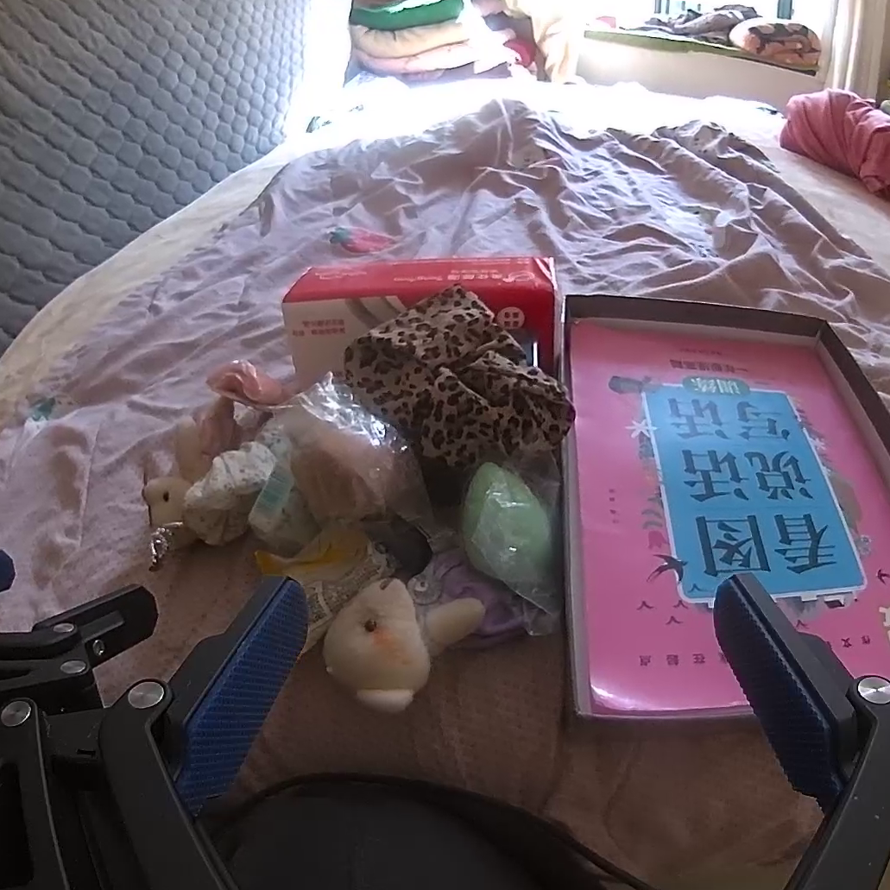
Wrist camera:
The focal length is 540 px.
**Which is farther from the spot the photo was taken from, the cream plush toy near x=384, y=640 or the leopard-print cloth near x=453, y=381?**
The leopard-print cloth.

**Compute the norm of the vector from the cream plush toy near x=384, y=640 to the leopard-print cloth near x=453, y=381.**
0.117 metres.

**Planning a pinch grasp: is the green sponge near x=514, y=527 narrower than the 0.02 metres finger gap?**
No.

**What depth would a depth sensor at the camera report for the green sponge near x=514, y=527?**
0.226 metres.

